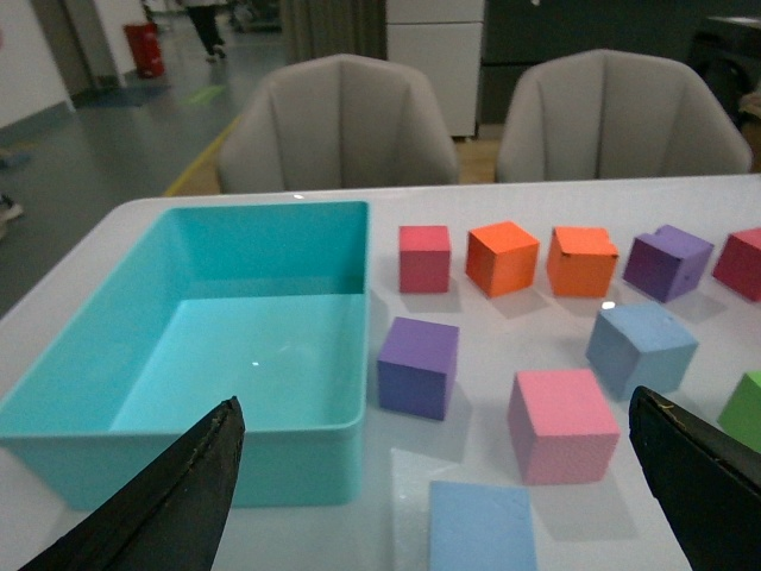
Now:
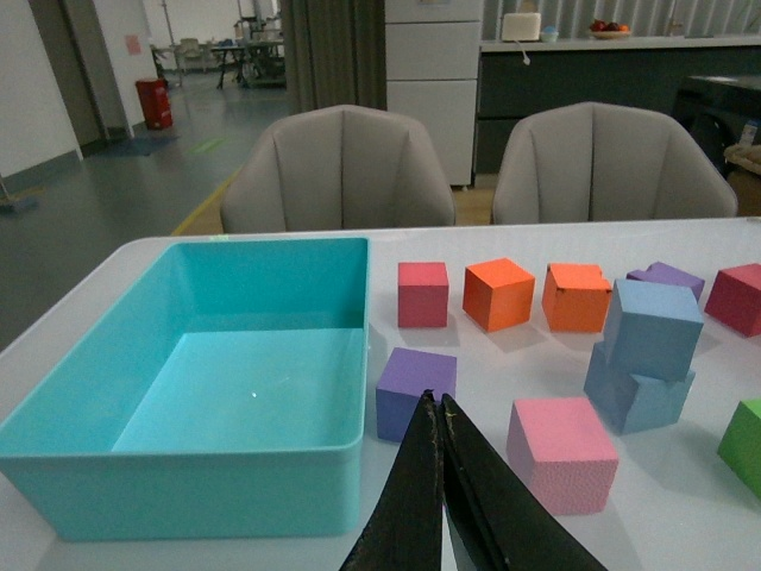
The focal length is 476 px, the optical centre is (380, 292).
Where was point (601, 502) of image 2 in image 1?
[600, 472]
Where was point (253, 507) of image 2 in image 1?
[257, 480]
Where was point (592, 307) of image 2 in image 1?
[597, 272]
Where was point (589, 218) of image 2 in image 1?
[596, 175]
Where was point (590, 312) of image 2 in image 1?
[595, 277]
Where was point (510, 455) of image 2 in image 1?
[511, 425]
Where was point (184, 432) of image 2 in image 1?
[187, 401]
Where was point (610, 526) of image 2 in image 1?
[608, 494]
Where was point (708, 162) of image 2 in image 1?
[722, 113]
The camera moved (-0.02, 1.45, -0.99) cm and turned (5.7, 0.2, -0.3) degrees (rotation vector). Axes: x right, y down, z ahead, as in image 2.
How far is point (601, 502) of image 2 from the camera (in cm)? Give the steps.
Match in image 1: (600, 472)
Lens distortion: small
Without the rotation = (600, 472) rotated by (-5.7, -0.2, 0.3) degrees = (607, 529)
Parallax in y = 529 − 502 = 27 px
Pixels from centre = 529 − 292 = 237 px
Depth = (focal length × move down − pixels from centre × move ahead) ÷ parallax = (476 × 1.45 − 237 × (-0.99)) ÷ 27 = (690.2 − (-234.63)) ÷ 27 = 924.83 ÷ 27 = 34.3 cm
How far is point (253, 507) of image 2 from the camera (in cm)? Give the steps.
Match in image 1: (257, 480)
Lens distortion: small
Without the rotation = (257, 480) rotated by (-5.7, -0.2, 0.3) degrees = (248, 537)
Parallax in y = 537 − 507 = 30 px
Pixels from centre = 537 − 292 = 245 px
Depth = (focal length × move down − pixels from centre × move ahead) ÷ parallax = (476 × 1.45 − 245 × (-0.99)) ÷ 30 = (690.2 − (-242.55)) ÷ 30 = 932.75 ÷ 30 = 31.1 cm
